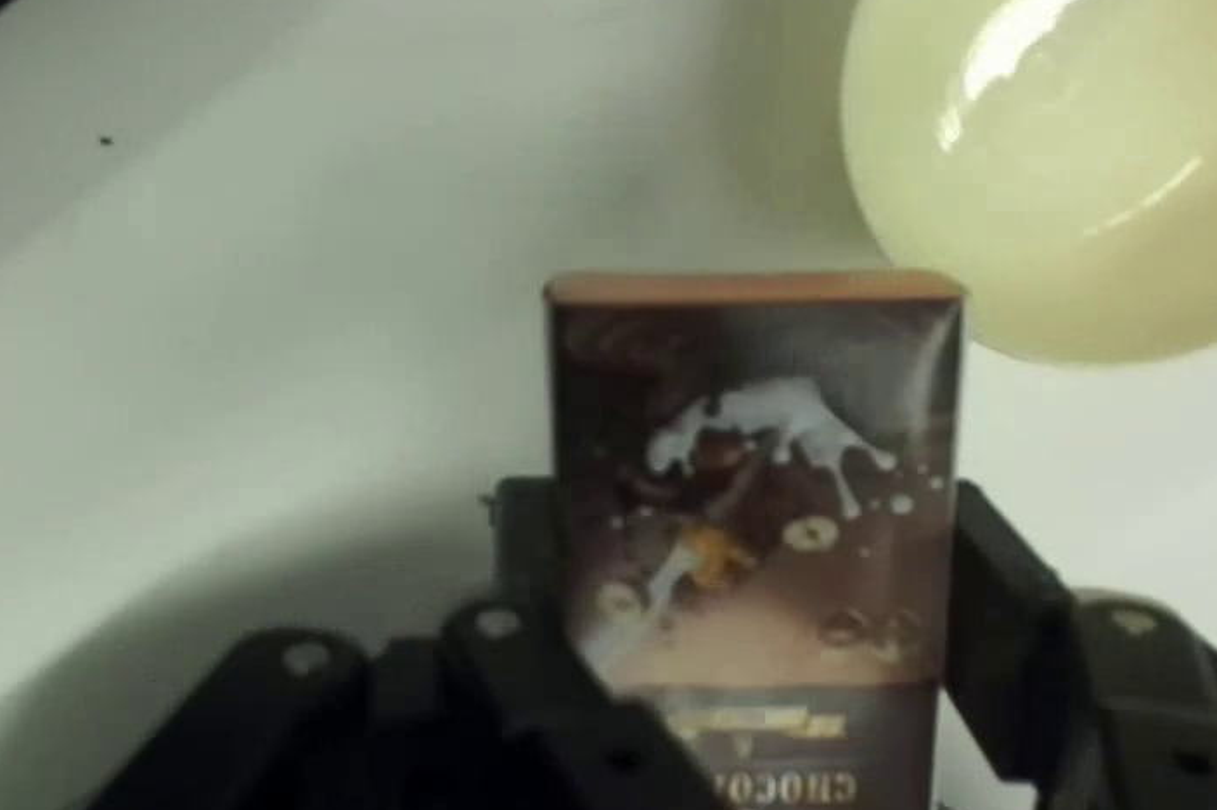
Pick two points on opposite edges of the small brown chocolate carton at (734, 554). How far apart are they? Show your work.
Actual span ≈ 4.6 cm
Edge pixels: (558, 554), (951, 554)
Apparent span = 951 - 558 = 393 px
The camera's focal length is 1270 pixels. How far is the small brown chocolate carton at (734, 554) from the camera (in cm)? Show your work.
Distance from the camera = focal length · actual span / apparent span = 1270 · 4.6 / 393 = 14.9 cm
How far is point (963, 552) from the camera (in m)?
0.148
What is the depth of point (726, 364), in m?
0.144
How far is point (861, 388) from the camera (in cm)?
14.4
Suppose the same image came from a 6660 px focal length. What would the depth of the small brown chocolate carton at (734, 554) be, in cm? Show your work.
Distance from the camera = focal length · actual span / apparent span = 6660 · 4.6 / 393 = 78.0 cm
